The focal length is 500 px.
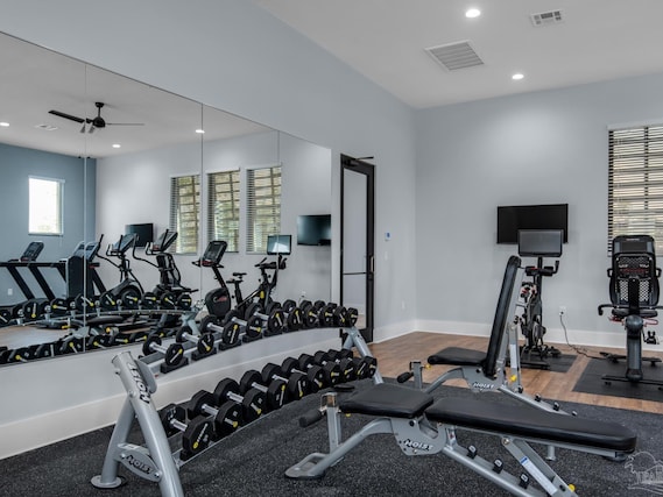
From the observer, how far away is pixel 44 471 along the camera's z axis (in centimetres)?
236

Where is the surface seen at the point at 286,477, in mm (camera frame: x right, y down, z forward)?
(-209, 1054, 2314)

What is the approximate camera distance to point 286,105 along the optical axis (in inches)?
178

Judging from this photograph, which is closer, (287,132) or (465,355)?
(465,355)

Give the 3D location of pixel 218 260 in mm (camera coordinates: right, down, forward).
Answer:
(-861, 89, 3837)

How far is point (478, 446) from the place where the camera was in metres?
2.70

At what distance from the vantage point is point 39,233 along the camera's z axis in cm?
282

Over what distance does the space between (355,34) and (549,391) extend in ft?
11.5

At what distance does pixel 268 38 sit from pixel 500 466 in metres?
3.75

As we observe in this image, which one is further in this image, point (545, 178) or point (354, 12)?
point (545, 178)

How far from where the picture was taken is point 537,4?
412 cm

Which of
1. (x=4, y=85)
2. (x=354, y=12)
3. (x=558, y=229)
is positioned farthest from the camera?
(x=558, y=229)

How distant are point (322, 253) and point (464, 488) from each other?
9.87ft

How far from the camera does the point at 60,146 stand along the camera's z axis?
9.52ft

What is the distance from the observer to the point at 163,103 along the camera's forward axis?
3.39 metres

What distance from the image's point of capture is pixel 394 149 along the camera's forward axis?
6481mm

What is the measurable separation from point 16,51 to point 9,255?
41.8 inches

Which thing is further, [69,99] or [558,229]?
[558,229]

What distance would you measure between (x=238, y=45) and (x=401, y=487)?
132 inches

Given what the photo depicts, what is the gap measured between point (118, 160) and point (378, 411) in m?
2.30

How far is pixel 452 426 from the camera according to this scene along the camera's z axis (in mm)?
1882

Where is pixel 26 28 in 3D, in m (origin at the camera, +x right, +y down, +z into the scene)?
(-1.56, -1.13, 2.57)

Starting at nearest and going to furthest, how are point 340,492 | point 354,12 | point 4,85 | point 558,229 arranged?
point 340,492, point 4,85, point 354,12, point 558,229
